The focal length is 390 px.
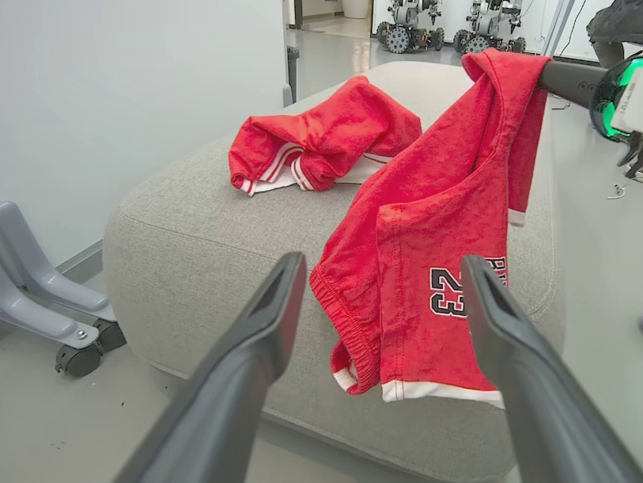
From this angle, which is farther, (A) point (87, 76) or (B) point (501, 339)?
(A) point (87, 76)

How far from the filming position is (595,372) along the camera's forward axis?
64.4 centimetres

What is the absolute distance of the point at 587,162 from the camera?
142.4 centimetres

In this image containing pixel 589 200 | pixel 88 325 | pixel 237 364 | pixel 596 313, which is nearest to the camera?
pixel 237 364

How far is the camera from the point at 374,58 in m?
3.348

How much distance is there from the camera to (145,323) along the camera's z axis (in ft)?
1.640

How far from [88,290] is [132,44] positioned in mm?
491

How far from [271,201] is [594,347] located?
0.684 metres

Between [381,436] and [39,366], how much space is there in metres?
0.602

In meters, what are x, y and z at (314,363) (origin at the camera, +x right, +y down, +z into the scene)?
(-0.006, 0.122, 0.393)

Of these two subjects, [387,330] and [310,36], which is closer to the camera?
[387,330]

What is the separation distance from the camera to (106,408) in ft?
2.056

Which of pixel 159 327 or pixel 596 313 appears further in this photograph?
pixel 596 313

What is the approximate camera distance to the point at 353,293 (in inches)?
11.78

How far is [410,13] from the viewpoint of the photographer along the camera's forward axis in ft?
11.316

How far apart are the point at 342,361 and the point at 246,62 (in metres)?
1.046

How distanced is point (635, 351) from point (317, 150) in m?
0.739

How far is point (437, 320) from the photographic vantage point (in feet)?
0.920

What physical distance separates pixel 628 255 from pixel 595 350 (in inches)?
16.27

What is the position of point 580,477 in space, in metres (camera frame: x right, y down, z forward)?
(0.037, 0.034, 0.049)

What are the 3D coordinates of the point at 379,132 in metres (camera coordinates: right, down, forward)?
(0.063, -0.117, 0.415)

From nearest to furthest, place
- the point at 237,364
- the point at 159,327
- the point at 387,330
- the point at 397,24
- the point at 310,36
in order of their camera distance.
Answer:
the point at 237,364 → the point at 387,330 → the point at 159,327 → the point at 397,24 → the point at 310,36

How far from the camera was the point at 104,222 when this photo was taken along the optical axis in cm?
86.4
